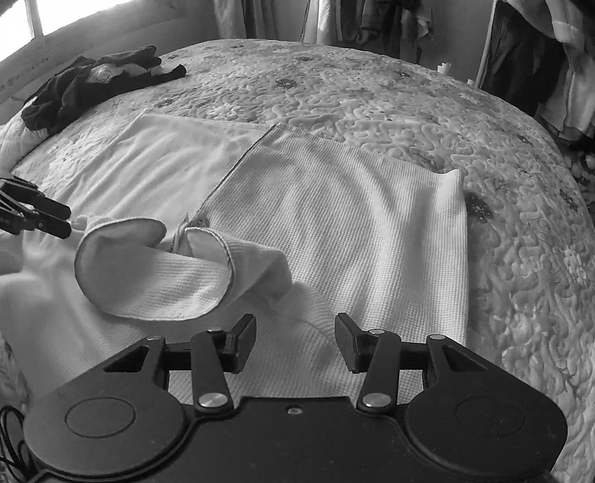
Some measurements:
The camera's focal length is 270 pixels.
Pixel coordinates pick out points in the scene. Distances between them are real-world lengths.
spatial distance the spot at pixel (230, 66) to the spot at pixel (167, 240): 61 cm
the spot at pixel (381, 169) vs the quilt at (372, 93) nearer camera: The spot at pixel (381, 169)
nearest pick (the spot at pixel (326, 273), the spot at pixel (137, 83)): The spot at pixel (326, 273)
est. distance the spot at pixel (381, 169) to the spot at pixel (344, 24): 105 cm
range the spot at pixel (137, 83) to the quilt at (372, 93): 60 cm
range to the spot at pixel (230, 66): 60 cm
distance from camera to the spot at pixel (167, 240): 25 cm
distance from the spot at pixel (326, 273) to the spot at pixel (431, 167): 22 cm
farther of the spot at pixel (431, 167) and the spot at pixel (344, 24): The spot at pixel (344, 24)
